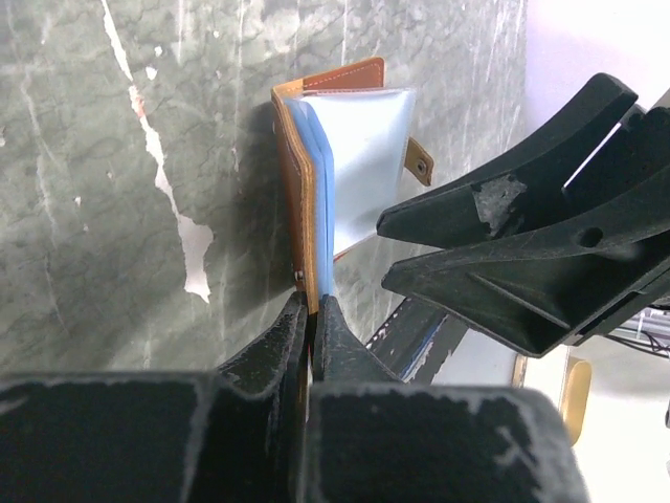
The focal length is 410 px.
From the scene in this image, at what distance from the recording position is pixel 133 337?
0.500 feet

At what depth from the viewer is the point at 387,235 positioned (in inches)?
8.30

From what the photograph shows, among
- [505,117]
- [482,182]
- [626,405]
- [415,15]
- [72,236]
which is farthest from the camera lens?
[626,405]

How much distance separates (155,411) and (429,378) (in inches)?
15.65

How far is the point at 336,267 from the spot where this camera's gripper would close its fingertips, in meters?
0.11

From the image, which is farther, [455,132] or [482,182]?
[455,132]

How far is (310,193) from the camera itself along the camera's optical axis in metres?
0.12

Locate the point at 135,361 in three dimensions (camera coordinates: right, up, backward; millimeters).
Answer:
(-75, -40, -154)

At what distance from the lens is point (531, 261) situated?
0.548ft

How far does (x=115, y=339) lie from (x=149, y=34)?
10.9 cm

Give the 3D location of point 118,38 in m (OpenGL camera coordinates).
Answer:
(-0.072, 0.072, -0.135)

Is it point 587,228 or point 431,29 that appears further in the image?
point 431,29

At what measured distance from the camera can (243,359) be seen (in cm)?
8.6

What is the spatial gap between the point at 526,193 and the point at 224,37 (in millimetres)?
152

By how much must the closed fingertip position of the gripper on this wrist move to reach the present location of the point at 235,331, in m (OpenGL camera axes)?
(-0.048, -0.018, -0.044)

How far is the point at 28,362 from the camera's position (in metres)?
0.12

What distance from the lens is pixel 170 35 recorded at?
14.9 cm

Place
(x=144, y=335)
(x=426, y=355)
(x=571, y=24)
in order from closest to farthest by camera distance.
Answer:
(x=144, y=335) → (x=426, y=355) → (x=571, y=24)

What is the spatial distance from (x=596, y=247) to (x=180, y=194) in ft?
0.51

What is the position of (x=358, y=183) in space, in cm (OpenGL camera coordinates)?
(1.1, 3.2, -18.9)

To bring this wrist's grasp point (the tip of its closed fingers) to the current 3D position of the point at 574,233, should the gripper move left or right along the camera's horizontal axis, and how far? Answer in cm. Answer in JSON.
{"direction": "right", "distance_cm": 8.8}

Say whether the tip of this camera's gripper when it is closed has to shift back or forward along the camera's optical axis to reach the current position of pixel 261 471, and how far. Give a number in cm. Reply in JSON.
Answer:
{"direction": "back", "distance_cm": 9.2}

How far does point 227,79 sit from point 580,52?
24.41 inches

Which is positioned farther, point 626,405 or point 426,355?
point 626,405

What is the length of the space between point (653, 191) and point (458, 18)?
0.961ft

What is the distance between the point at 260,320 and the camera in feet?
0.68

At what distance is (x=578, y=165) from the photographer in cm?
18.6
